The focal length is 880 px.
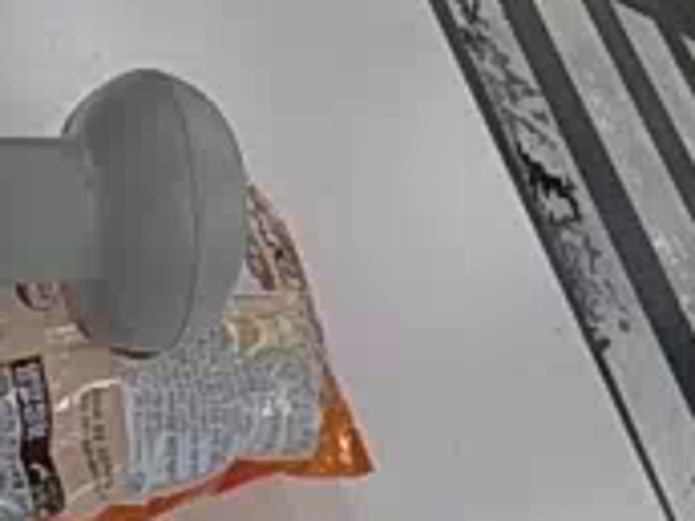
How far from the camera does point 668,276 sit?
316.6 centimetres

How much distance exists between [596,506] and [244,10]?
15.35 inches

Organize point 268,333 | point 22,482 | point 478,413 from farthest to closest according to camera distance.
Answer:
point 478,413, point 268,333, point 22,482

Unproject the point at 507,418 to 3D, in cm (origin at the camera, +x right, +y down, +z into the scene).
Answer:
(9.5, 9.6, 56.3)

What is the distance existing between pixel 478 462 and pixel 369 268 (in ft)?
0.41

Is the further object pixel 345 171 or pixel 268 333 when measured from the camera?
pixel 345 171

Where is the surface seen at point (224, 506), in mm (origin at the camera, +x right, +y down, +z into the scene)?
(-53, 103, 369)

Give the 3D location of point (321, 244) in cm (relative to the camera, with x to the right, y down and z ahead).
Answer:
(-1.7, -1.0, 50.2)

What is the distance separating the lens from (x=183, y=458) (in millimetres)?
297

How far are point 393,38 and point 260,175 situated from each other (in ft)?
0.80

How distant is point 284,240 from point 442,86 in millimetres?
355

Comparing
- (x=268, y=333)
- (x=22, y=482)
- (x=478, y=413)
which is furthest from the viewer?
(x=478, y=413)

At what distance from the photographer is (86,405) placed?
264mm

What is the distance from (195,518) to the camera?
356 millimetres

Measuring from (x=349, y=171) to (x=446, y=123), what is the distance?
151mm

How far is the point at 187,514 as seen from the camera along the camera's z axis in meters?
0.35

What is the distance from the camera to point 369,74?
62.7 cm

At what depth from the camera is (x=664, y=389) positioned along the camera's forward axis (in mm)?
2716

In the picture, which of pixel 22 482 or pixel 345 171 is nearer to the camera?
pixel 22 482

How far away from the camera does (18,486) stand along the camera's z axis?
0.24 metres

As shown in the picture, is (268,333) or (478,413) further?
(478,413)

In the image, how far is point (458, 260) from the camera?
1.980ft

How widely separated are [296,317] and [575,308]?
2259 mm
